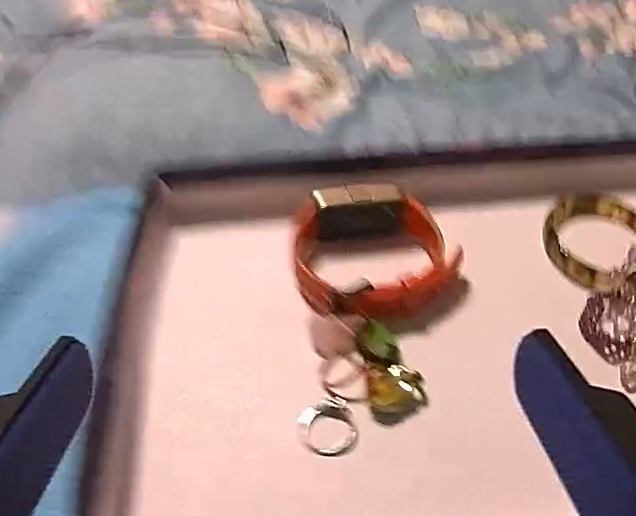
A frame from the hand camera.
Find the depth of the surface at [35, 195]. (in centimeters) 39.6
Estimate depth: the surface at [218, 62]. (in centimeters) 51.3
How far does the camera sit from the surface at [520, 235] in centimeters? 25.4
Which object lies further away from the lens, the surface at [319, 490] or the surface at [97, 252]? surface at [97, 252]
